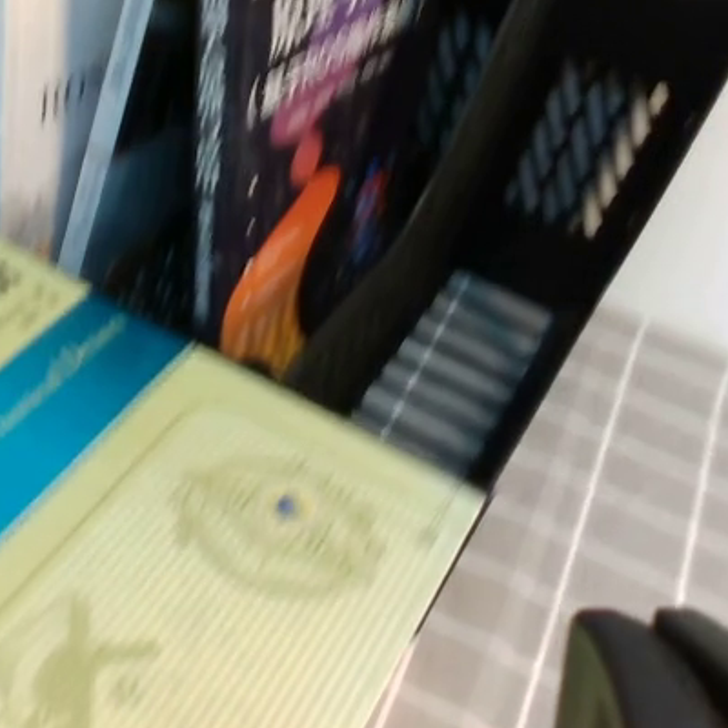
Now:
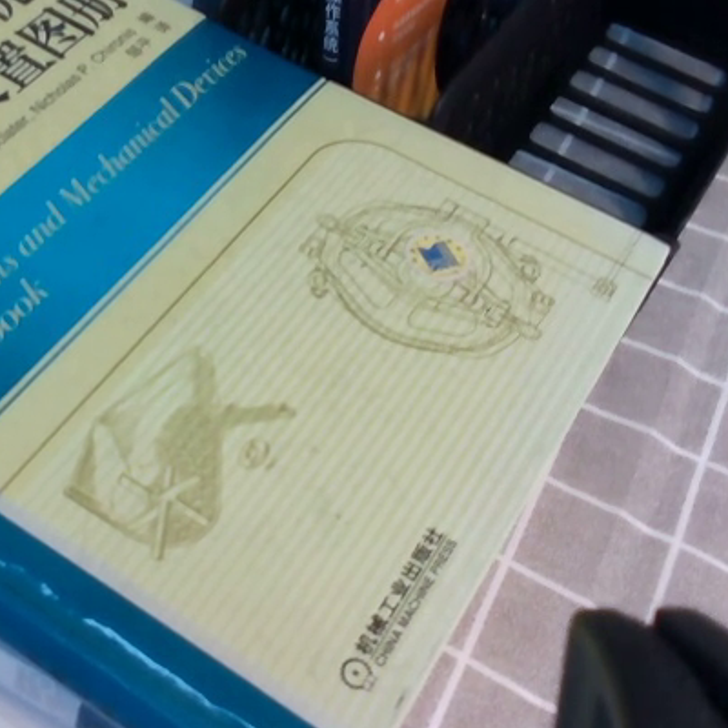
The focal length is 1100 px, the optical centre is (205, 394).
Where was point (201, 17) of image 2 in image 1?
[87, 287]
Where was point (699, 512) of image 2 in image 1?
[532, 723]
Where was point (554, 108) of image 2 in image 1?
[402, 348]
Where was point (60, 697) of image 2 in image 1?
out of view
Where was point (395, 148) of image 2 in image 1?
[252, 407]
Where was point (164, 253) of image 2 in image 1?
[47, 503]
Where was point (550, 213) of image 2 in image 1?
[382, 467]
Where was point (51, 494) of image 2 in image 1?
out of view
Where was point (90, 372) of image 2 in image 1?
out of view
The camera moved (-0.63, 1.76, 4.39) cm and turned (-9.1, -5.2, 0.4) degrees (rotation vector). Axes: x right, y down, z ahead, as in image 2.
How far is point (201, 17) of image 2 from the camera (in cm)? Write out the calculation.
In image 1: (87, 287)
Lens distortion: small
Corrected for the turn = (87, 287) rotated by (9.1, 5.2, -0.4) degrees = (184, 108)
Parallax in y = 108 - 17 = 91 px
Pixels from centre = 108 - 394 = -286 px
Depth = (focal length * move down - pixels from centre * move ahead) / parallax = (1100 * 1.76 - (-286) * 4.39) / 91 = (1936 - (-1255.54)) / 91 = 3191.54 / 91 = 35.1 cm
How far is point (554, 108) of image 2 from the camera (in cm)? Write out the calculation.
In image 1: (402, 348)
Lens distortion: small
Corrected for the turn = (402, 348) rotated by (9.1, 5.2, -0.4) degrees = (511, 166)
Parallax in y = 166 - 108 = 58 px
Pixels from centre = 166 - 394 = -228 px
Depth = (focal length * move down - pixels from centre * move ahead) / parallax = (1100 * 1.76 - (-228) * 4.39) / 58 = (1936 - (-1000.92)) / 58 = 2936.92 / 58 = 50.6 cm
